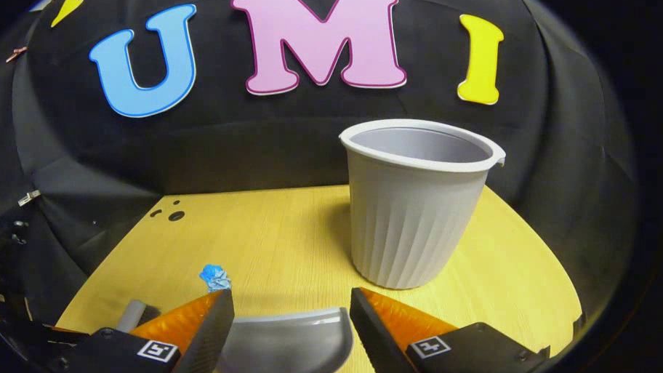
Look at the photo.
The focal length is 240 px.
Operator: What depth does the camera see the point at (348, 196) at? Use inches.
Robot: Around 24.3 in.
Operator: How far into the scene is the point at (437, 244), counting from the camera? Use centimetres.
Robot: The camera is 27.5 cm from the point at (437, 244).
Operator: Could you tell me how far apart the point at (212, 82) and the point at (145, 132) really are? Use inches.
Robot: I'd say 9.4 in.
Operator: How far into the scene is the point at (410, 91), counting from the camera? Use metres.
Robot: Roughly 0.518 m from the viewpoint.
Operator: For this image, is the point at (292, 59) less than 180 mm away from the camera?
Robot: No
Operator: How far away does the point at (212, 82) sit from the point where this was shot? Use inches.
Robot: I'd say 16.6 in.
